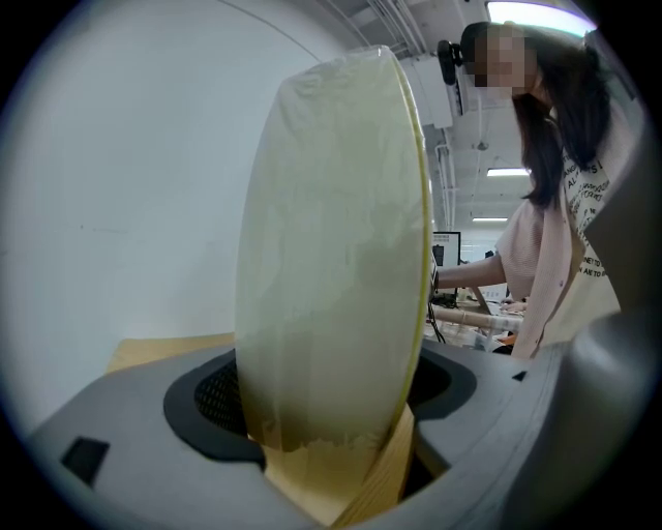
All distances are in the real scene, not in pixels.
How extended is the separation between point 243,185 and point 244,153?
10.7 centimetres

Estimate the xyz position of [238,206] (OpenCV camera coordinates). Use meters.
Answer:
(-0.270, -0.168, 0.401)

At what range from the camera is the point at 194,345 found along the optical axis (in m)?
0.303

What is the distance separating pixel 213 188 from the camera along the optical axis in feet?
1.124

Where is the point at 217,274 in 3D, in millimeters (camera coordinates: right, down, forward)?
(-312, 30, 374)

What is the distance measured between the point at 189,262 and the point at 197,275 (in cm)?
4.0

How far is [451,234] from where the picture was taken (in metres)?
0.855

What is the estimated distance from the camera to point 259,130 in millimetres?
401

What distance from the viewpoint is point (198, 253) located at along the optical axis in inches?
13.12

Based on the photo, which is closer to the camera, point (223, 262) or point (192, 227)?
point (192, 227)

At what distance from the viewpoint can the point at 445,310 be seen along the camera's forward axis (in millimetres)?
773

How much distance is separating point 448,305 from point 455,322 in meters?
0.132

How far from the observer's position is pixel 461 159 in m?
2.580

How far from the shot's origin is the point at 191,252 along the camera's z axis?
321 mm

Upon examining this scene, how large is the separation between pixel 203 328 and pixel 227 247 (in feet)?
0.782

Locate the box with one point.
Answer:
(332, 259)
